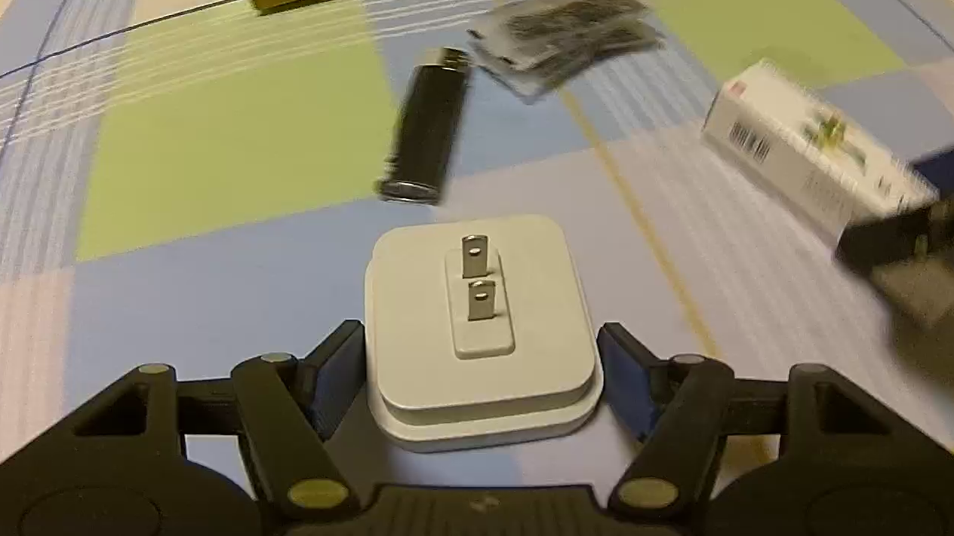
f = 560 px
> Suppose scene points in front of the lens get negative z values. Which object's z is the minimum of the two, the black lighter or the white plug adapter?
a. the black lighter b. the white plug adapter
a
> In 'the black lighter is ___ the camera than the white plug adapter', which phrase, closer to or farther from, would make the sentence right?
a. closer to b. farther from
b
